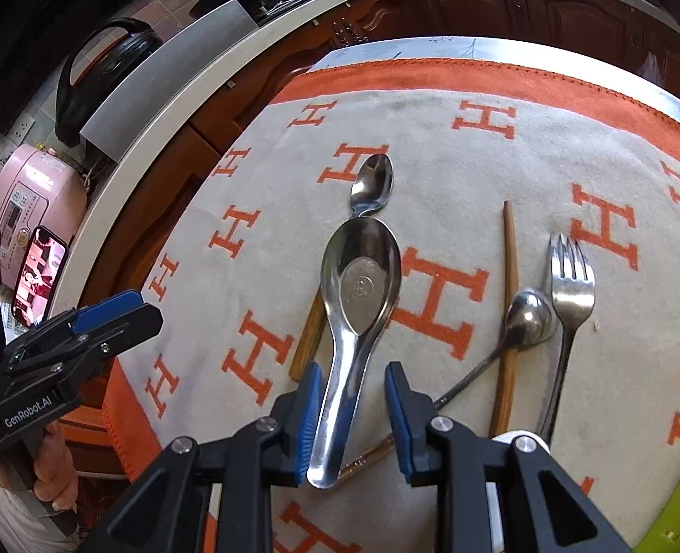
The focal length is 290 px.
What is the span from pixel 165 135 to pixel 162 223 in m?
0.13

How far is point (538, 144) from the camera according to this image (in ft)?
0.45

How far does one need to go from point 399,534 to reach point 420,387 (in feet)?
0.24

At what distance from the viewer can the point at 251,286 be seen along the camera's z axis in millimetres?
187

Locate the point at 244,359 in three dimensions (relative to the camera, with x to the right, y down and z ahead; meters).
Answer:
(-0.060, 0.051, 0.164)

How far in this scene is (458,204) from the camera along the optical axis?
14.6 centimetres

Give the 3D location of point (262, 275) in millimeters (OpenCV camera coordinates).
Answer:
(-53, -1, 187)

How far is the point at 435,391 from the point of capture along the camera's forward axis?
0.11 metres

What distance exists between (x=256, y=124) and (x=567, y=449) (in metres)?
0.41

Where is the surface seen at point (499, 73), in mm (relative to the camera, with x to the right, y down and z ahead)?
(144, -194, 182)

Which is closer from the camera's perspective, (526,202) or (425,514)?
(425,514)

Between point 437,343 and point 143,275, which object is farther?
point 143,275

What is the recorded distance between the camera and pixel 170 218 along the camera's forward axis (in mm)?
369

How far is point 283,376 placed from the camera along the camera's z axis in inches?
5.80

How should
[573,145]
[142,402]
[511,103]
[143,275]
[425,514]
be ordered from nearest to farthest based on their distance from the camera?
1. [425,514]
2. [573,145]
3. [511,103]
4. [142,402]
5. [143,275]

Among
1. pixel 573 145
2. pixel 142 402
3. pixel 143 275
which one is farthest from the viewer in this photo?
pixel 143 275

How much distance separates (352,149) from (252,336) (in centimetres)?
15.5

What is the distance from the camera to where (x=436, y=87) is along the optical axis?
0.20 m

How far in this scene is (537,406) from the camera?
8.8cm

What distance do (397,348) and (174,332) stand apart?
18.9cm

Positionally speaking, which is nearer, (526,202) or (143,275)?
(526,202)

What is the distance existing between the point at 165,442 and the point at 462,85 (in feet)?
1.28

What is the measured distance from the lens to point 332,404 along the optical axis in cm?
12.1
